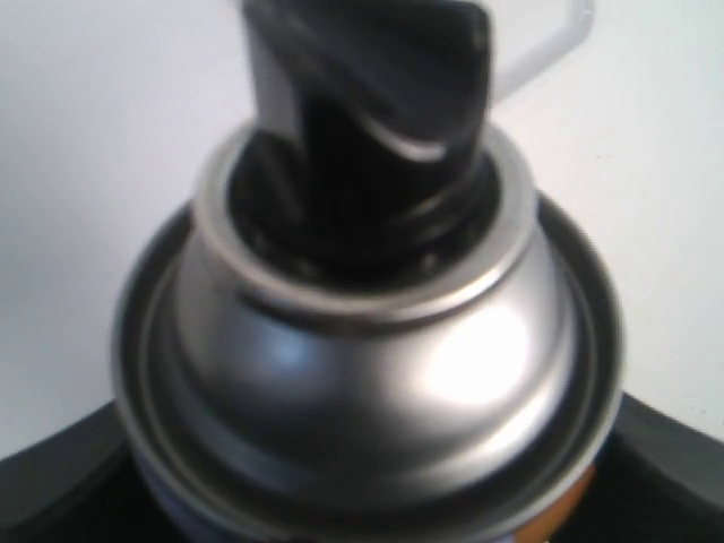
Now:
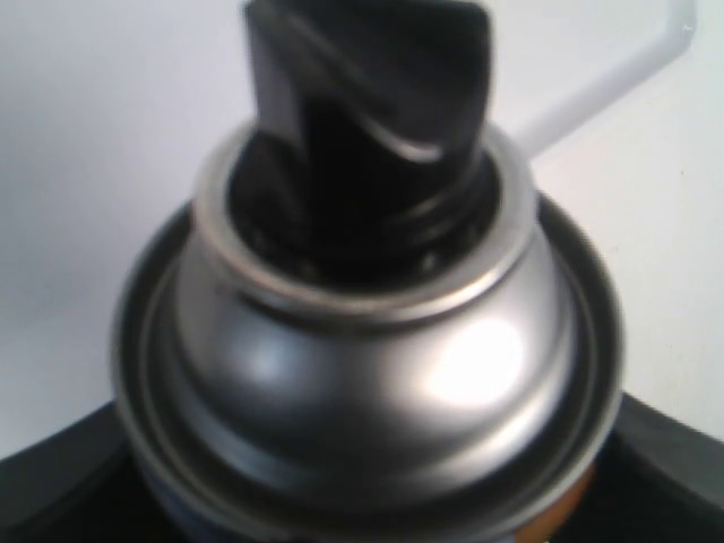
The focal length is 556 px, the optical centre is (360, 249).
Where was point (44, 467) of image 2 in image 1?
on the gripper
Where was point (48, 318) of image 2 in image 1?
out of view
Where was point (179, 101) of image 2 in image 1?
[68, 112]
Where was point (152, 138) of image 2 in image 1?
[42, 148]
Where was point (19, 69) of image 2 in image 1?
out of view
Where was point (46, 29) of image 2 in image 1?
out of view
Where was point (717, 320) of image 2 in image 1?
[651, 299]
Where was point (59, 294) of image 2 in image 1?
out of view
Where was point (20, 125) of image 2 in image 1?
out of view
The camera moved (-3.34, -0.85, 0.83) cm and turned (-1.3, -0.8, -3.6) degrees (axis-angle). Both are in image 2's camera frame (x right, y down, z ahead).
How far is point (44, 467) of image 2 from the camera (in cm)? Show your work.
Same point in image 1: it moves with the camera, so can't triangulate
Depth ≈ 7.4 cm
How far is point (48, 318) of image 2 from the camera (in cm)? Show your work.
Same point in image 1: out of view, so can't triangulate
Depth ≈ 16.3 cm
